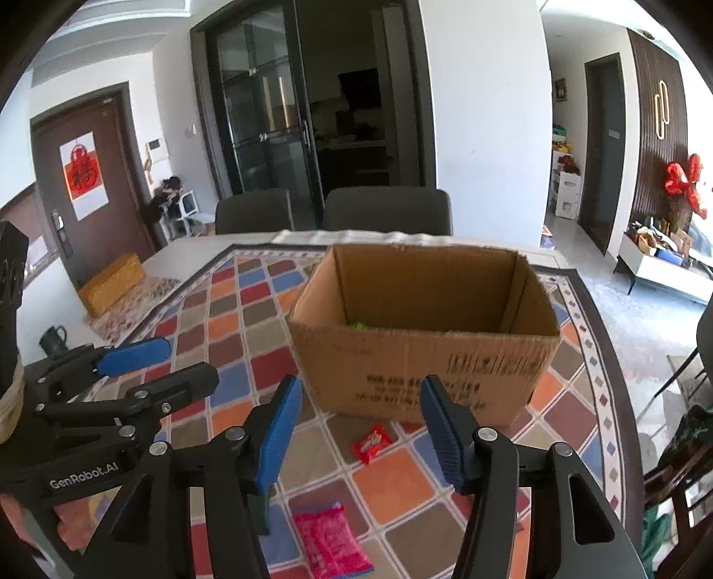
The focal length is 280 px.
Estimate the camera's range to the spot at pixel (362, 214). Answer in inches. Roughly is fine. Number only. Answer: 29
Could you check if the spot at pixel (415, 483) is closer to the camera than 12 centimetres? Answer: no
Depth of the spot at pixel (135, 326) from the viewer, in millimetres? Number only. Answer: 514
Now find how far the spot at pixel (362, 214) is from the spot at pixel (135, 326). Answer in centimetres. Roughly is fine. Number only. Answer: 69
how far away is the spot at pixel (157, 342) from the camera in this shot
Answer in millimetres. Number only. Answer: 154
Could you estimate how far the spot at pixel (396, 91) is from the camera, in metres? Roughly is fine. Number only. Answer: 1.16
